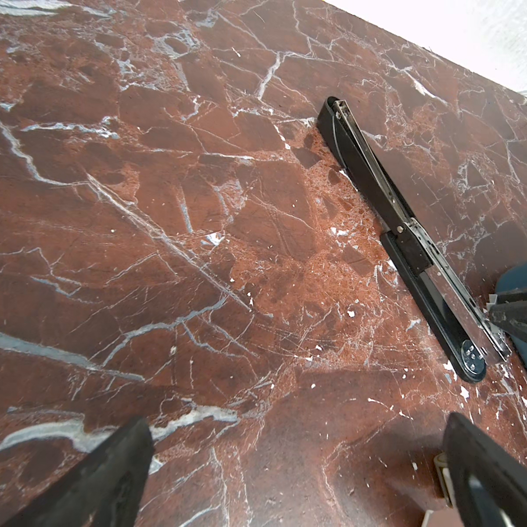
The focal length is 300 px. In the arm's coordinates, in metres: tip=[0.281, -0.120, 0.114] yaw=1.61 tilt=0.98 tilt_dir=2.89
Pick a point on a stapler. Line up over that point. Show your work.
Stapler: pixel (402, 229)
Where the gripper would land: (225, 426)
Error right in the image ~ 0.145 m
Error up in the image ~ 0.150 m
Image right, in the arm's axes = (cos(yaw), sin(yaw)) = (cos(1.61), sin(1.61)) = (-0.039, 0.999)
Image up, in the arm's axes = (-sin(yaw), cos(yaw)) = (-0.999, -0.039)
Move = error right * image right + error up * image up = 0.145 * (-0.039, 0.999) + 0.150 * (-0.999, -0.039) = (-0.156, 0.139) m
Target = tip + move = (0.281, -0.120) + (-0.156, 0.139) = (0.125, 0.019) m
Distance to move = sqrt((-0.156)**2 + 0.139**2) = 0.209 m
Lined up before moving (within 0.02 m)? 0.209 >= 0.02, so no
